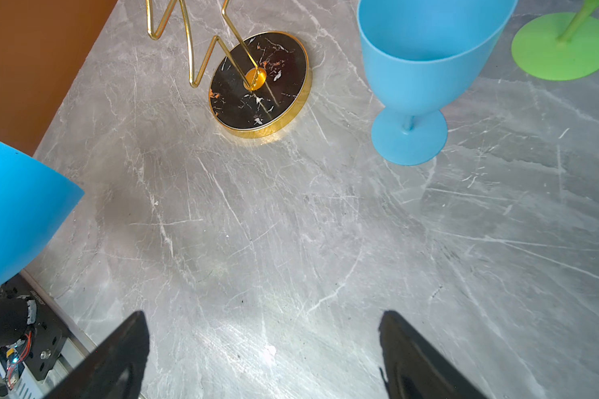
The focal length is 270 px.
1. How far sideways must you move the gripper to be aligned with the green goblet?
To be in line with the green goblet, the fingertips should slide 297 millimeters right.
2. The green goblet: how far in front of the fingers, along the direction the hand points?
Only counting the approach direction, the green goblet is forward of the fingertip plane by 223 millimeters.
